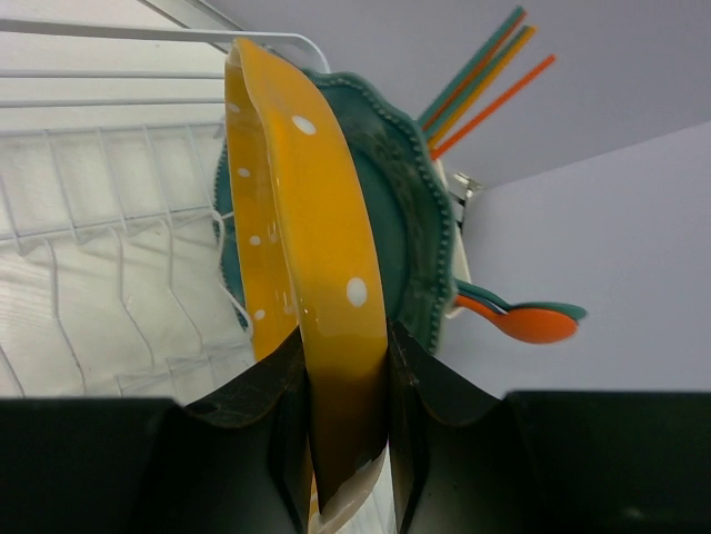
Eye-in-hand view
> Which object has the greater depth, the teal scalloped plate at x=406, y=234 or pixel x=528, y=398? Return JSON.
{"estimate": "teal scalloped plate at x=406, y=234"}
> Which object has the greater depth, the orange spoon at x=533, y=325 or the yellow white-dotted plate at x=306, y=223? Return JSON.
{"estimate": "orange spoon"}
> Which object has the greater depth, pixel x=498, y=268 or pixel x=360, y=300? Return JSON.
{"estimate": "pixel x=498, y=268"}
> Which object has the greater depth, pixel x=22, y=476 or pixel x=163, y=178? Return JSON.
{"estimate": "pixel x=163, y=178"}
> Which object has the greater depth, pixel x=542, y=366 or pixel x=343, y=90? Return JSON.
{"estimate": "pixel x=542, y=366"}
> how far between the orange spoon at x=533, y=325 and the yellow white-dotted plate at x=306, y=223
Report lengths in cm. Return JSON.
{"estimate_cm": 20.0}
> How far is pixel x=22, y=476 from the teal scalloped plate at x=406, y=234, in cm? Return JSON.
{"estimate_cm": 19.8}
